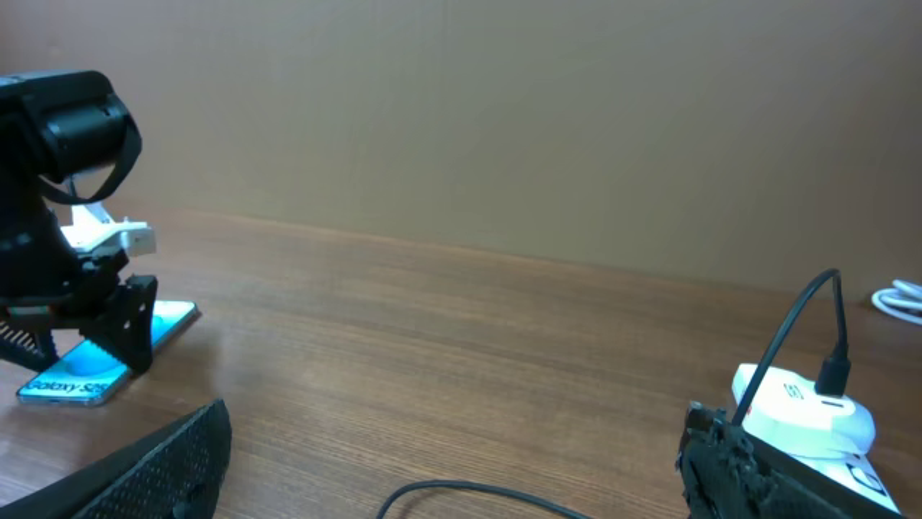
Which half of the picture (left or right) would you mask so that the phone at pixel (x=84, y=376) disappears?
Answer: Left.
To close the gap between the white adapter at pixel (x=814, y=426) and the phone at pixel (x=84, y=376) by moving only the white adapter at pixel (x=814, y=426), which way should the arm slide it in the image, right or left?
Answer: Left.
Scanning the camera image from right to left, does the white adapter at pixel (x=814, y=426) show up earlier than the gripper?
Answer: Yes.
